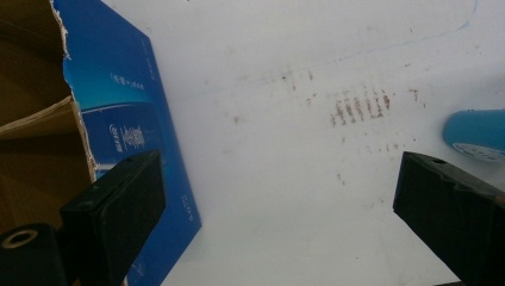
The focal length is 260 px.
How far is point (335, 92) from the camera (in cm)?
30.8
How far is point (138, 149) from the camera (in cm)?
22.6
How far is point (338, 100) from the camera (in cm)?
30.9
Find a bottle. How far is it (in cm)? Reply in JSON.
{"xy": [475, 129], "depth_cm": 25.6}
